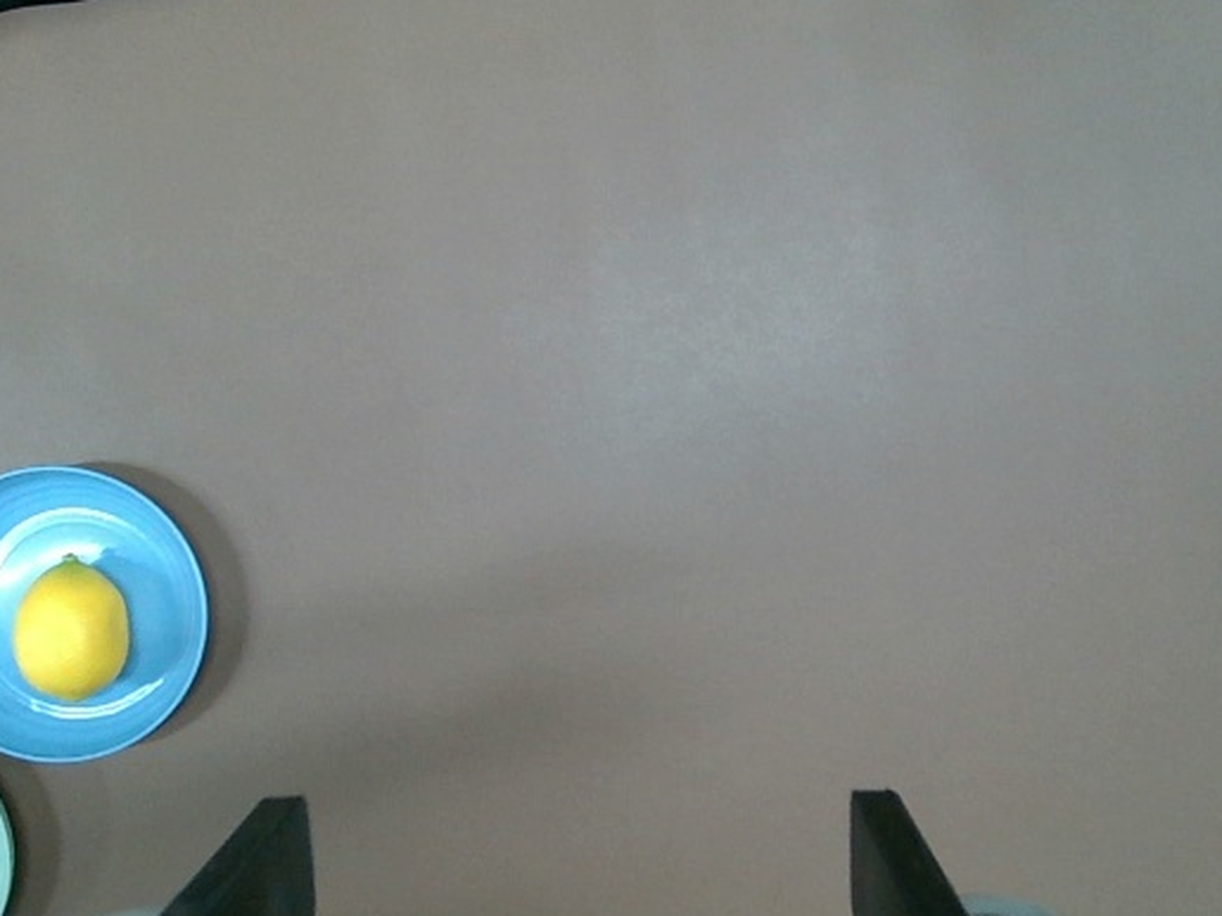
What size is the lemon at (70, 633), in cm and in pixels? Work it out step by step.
Actual size ~ 7.6 cm
Endpoints: (28, 591), (116, 678)
Apparent size = sqrt((116 - 28)**2 + (678 - 591)**2) = 124 px
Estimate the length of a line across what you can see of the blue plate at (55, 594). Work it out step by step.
Actual size ~ 19.5 cm
Endpoints: (55, 468), (55, 760)
Apparent size = 760 - 468 = 292 px
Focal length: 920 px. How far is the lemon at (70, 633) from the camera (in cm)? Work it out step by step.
Depth = focal length * actual size / apparent size = 920 * 7.6 / 124 = 56.4 cm
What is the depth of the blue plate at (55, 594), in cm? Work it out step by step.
Depth = focal length * actual size / apparent size = 920 * 19.5 / 292 = 61.4 cm
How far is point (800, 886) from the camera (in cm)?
64.5
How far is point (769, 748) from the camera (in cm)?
64.1
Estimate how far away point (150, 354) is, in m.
0.621
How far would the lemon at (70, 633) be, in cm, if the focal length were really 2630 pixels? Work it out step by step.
Depth = focal length * actual size / apparent size = 2630 * 7.6 / 124 = 161.2 cm
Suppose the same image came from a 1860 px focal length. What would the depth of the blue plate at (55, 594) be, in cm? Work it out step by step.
Depth = focal length * actual size / apparent size = 1860 * 19.5 / 292 = 124.2 cm
